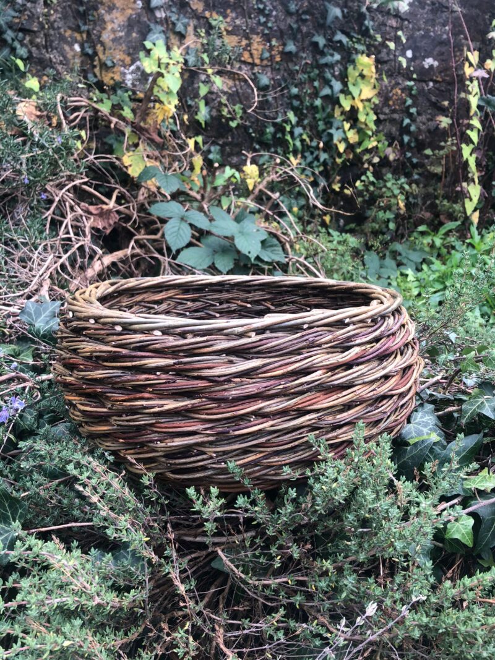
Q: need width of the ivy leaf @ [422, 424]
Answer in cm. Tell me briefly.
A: Looks like 5.3 cm.
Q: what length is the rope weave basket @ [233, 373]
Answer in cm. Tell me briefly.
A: close to 42.6 cm
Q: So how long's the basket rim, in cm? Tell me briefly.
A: About 41.4 cm, I think.
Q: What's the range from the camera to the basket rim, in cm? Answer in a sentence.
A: It's roughly 86.8 cm from the lens.
